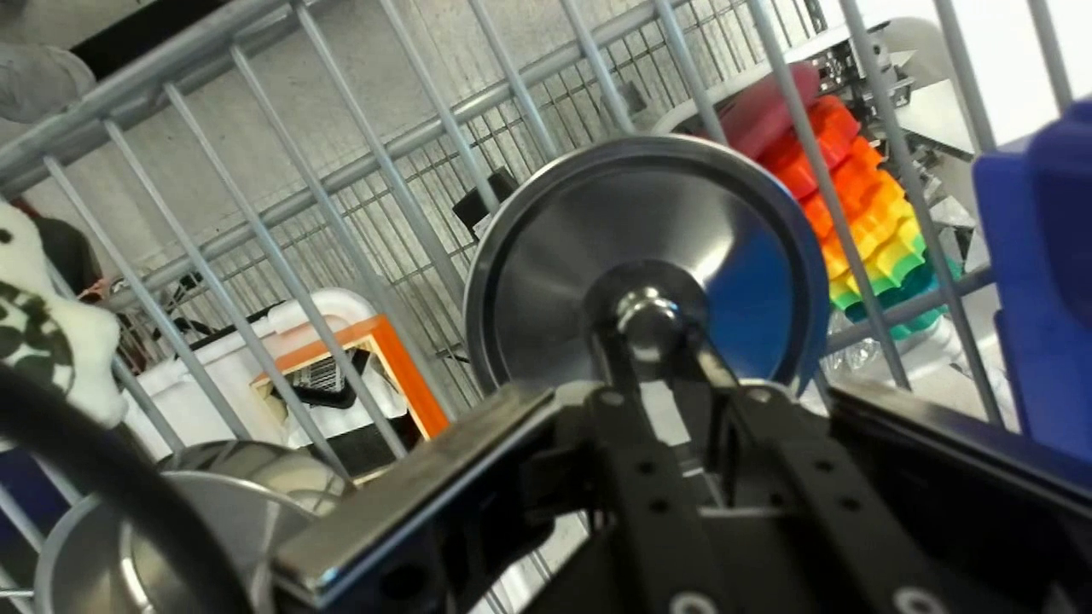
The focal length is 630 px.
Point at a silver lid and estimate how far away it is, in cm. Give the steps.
Pixel: (563, 248)
Endpoints: (474, 264), (822, 259)
Apparent span = √((822 − 474)² + (264 − 259)²) = 348 px
Real span ≈ 10.0 cm
Depth = focal length × real span / apparent span = 630 × 10.0 / 348 = 18.1 cm
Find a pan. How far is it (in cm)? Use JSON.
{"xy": [93, 546], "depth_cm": 18.4}
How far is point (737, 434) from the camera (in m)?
0.120
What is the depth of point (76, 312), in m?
0.168
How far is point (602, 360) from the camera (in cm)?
15.9
